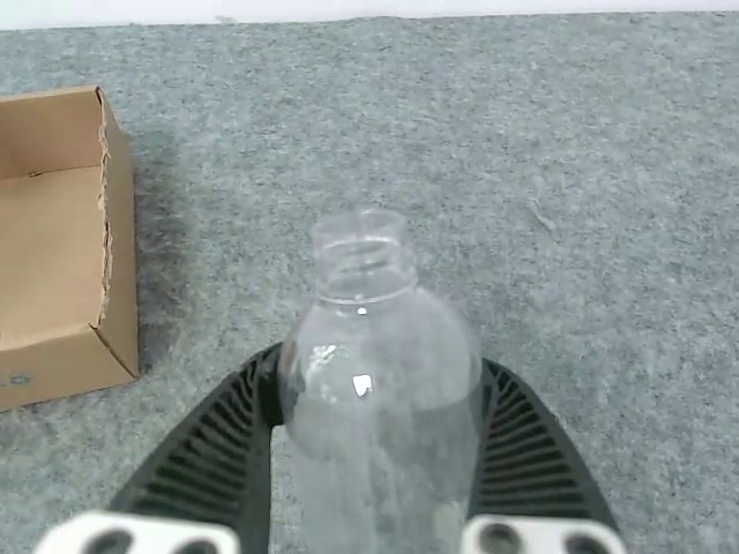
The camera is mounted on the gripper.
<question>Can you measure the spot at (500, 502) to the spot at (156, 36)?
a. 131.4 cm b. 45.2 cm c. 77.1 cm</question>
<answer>b</answer>
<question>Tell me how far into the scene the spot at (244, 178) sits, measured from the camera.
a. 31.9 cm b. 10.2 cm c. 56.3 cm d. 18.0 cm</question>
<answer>a</answer>
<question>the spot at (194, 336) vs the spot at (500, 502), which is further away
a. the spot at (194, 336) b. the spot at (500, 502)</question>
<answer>a</answer>
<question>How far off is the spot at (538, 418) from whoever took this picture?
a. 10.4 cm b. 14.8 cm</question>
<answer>a</answer>
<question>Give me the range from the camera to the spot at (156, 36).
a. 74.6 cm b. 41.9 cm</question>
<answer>b</answer>
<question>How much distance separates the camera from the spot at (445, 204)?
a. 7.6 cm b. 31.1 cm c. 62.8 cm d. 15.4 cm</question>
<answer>b</answer>
